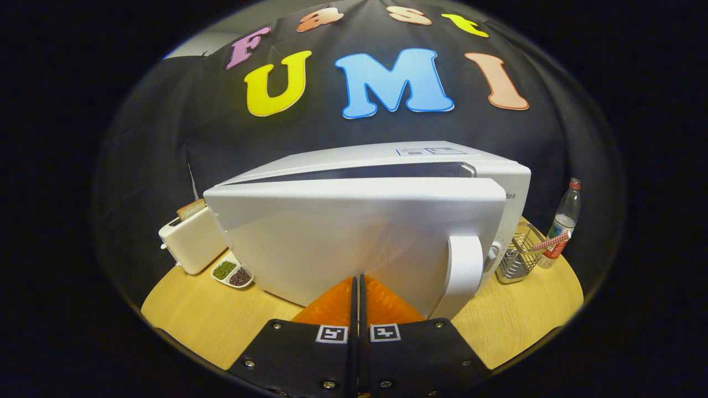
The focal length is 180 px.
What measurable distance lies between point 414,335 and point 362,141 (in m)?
0.561

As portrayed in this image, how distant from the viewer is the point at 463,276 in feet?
0.292

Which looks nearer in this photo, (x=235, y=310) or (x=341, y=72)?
(x=235, y=310)

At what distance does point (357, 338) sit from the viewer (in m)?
0.066

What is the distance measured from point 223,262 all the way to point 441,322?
51.8cm

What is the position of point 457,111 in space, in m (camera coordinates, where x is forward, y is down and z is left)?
(0.410, -0.323, -0.291)

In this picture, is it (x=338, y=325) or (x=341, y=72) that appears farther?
(x=341, y=72)

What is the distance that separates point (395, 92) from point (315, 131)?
295 millimetres

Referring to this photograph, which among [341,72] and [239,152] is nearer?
[341,72]

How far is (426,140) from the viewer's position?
481mm

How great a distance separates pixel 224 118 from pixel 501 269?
40.78 inches

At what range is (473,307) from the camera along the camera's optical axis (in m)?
0.194

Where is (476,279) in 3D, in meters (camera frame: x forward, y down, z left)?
(0.087, 0.053, -0.073)

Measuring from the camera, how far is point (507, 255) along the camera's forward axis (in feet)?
0.782

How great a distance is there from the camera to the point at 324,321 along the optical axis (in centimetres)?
8.1

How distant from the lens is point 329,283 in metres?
0.167

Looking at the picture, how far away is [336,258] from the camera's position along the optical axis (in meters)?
0.141

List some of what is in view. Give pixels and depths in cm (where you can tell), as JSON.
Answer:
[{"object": "white toaster", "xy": [191, 242]}, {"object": "small two-compartment dish", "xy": [232, 272], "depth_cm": 33.2}, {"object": "wire basket", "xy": [517, 257]}, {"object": "white microwave", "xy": [442, 166]}, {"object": "clear plastic bottle", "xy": [564, 221]}, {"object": "handle", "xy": [464, 271], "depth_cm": 8.9}]
